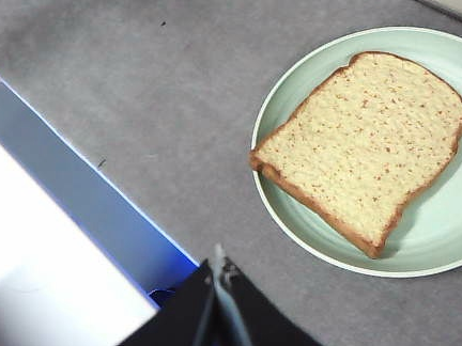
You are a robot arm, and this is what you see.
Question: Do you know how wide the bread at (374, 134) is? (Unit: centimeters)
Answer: ~10.9 centimeters.

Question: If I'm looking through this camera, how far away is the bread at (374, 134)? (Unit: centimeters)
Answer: ~35.2 centimeters.

